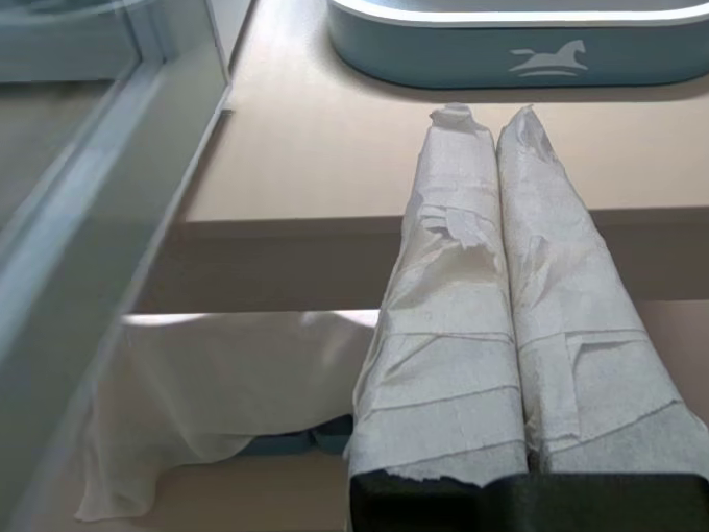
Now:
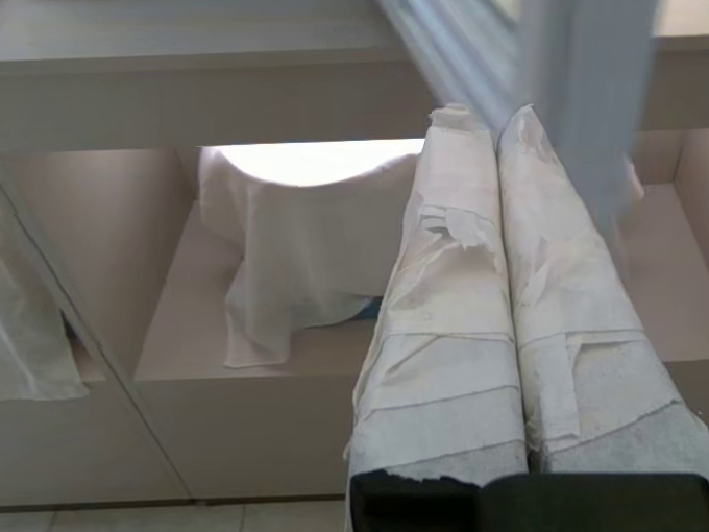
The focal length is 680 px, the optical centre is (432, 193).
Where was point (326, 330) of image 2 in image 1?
[201, 470]
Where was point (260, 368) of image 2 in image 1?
[117, 522]
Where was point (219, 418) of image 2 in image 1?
out of view
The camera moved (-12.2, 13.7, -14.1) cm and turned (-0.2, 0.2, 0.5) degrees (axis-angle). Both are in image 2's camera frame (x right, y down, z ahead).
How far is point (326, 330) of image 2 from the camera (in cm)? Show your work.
In image 1: (201, 470)
Lens distortion: small
With the camera's turn undone = (201, 470) rotated by (0.2, -0.2, -0.5) degrees = (201, 470)
Parallax in y = 470 - 330 = 140 px
Pixels from centre = 470 - 193 = 277 px
Depth = (focal length * move down - pixels from centre * move ahead) / parallax = (680 * 13.7 - 277 * (-14.1)) / 140 = (9316 - (-3905.7)) / 140 = 13221.7 / 140 = 94.4 cm
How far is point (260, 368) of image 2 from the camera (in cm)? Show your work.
In image 1: (117, 522)
Lens distortion: small
With the camera's turn undone = (117, 522) rotated by (0.2, -0.2, -0.5) degrees = (118, 522)
Parallax in y = 522 - 368 = 154 px
Pixels from centre = 522 - 193 = 329 px
Depth = (focal length * move down - pixels from centre * move ahead) / parallax = (680 * 13.7 - 329 * (-14.1)) / 154 = (9316 - (-4638.9)) / 154 = 13954.9 / 154 = 90.6 cm
